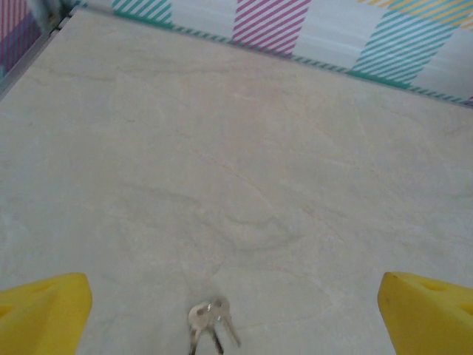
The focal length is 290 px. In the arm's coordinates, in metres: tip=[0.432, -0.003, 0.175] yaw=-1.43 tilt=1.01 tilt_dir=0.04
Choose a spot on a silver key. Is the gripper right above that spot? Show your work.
Silver key: pixel (201, 317)
Spot straight below the gripper: (202, 327)
Error right in the image ≈ -0.001 m
Error up in the image ≈ 0.007 m
Image right, in the arm's axes = (cos(yaw), sin(yaw)) = (cos(-1.43), sin(-1.43)) = (0.140, -0.990)
Image up, in the arm's axes = (-sin(yaw), cos(yaw)) = (0.990, 0.140)
Move = error right × image right + error up × image up = -0.001 × (0.140, -0.990) + 0.007 × (0.990, 0.140) = (0.007, 0.002) m
Goal = tip + move = (0.432, -0.003) + (0.007, 0.002) = (0.439, -0.001) m
Length of the move = √(0.007² + 0.002²) = 0.007 m
Lined up (within 0.02 m)? 0.007 < 0.02, so yes
